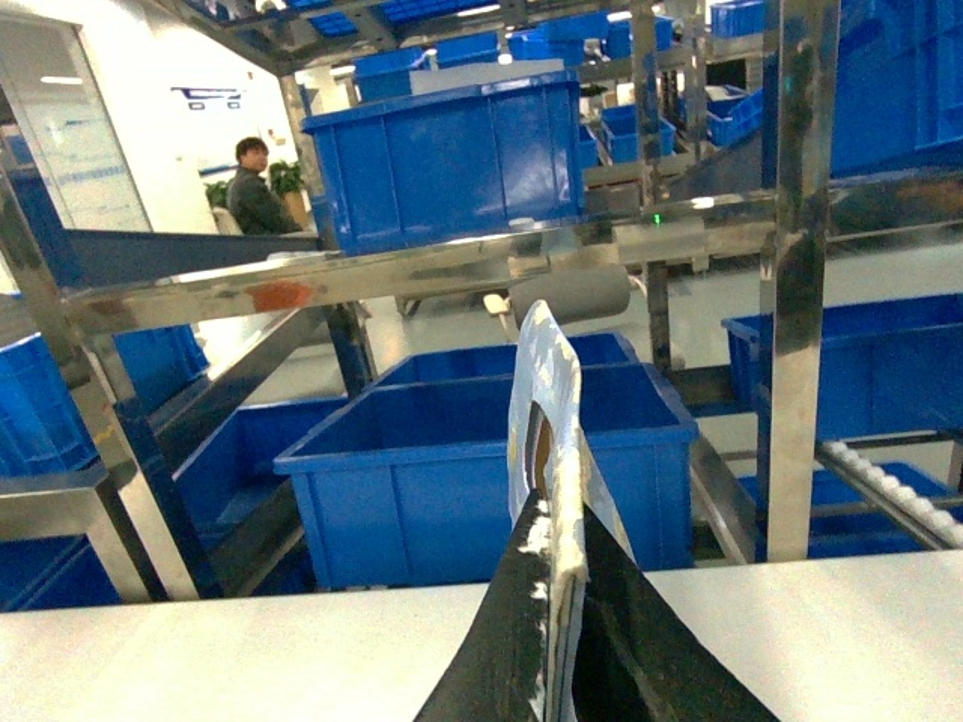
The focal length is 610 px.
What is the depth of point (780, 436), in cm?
52.6
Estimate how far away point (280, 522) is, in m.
0.934
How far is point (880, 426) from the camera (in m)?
0.981
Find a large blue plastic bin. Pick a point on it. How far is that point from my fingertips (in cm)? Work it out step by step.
Where the fingertips would meet: at (550, 509), depth ≈ 10.0 cm
Large blue plastic bin: at (426, 169), depth ≈ 75.8 cm
Ahead = object depth − fingertip depth = 75.8 − 10.0 = 65.8 cm
Right of the fingertips ≈ -9.8 cm
Down from the fingertips ≈ -27.8 cm
Straight-line distance = √(ahead² + right² + down²) = √(65.8² + (-9.8)² + (-27.8)²) = 72.1 cm
